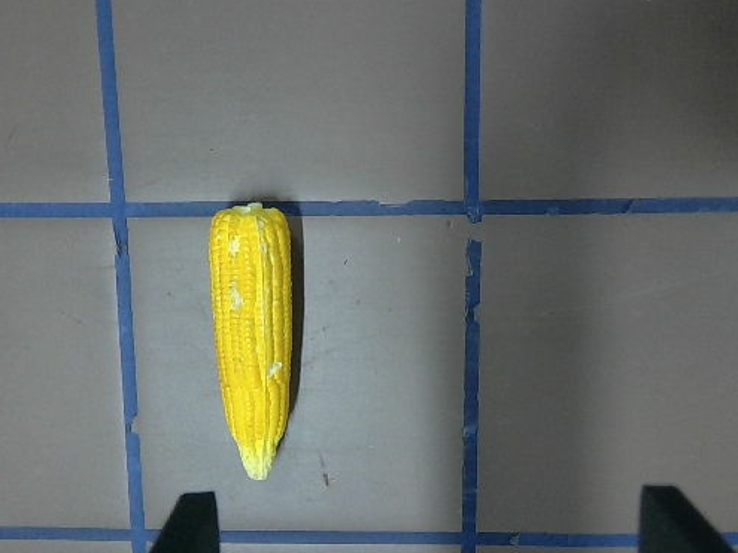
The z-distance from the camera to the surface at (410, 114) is 18 in.
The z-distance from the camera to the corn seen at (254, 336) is 17 in.
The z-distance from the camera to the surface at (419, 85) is 17 in.
